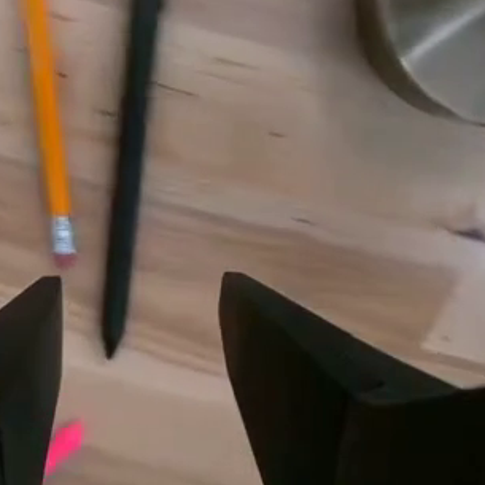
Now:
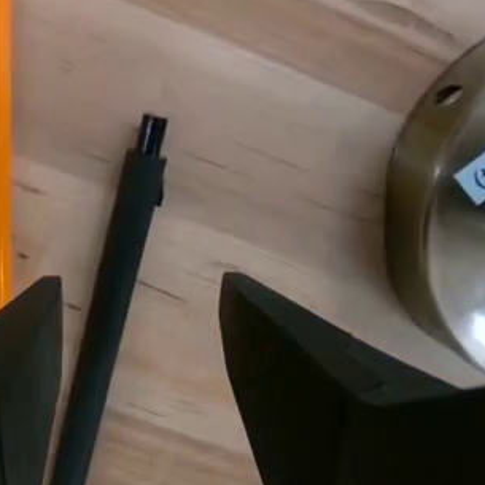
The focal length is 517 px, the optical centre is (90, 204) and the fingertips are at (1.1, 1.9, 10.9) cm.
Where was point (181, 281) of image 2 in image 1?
[192, 79]
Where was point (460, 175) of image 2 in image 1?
out of view
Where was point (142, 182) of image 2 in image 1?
out of view
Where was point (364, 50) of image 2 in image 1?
out of view
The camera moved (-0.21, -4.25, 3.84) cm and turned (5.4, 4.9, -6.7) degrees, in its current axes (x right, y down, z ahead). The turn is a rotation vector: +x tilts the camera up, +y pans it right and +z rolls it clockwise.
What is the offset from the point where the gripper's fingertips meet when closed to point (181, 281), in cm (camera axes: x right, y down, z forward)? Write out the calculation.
Match in image 1: (192, 79)
Lens distortion: small
Corrected for the turn = (192, 79) rotated by (-5.4, -4.9, 6.7) degrees = (156, 141)
Shift in y = 141 − 281 = -140 px
Pixels from centre = 141 − 204 = -63 px
Depth = (focal length × move down − pixels from centre × move ahead) / shift = (517 × (-4.25) − (-63) × 3.84) / (-140) = (-2197.25 − (-241.92)) / (-140) = -1955.33 / (-140) = 14.0 cm
Right of the camera = (x − centre x) × depth / focal length = (181 − 90) × 14.0 / 517 = 2.5 cm
Down from the camera = (y − centre y) × depth / focal length = (281 − 204) × 14.0 / 517 = 2.1 cm
Offset = (right, down, depth) − fingertips = (2.5, 2.1, 14.0) − (1.1, 1.9, 10.9) = (1.4, 0.2, 3.1) cm
Between the fingers? no
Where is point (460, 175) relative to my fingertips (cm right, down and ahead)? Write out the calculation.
Match in image 1: out of view, so can't triangulate
Depth ≈ 11.4 cm
Right of the camera = (x − centre x) × depth / focal length = (460 − 90) × 11.4 / 517 = 8.2 cm
Down from the camera = (y − centre y) × depth / focal length = (175 − 204) × 11.4 / 517 = -0.6 cm
Offset = (right, down, depth) − fingertips = (8.2, -0.6, 11.4) − (1.1, 1.9, 10.9) = (7.1, -2.5, 0.5) cm
Between the fingers? no
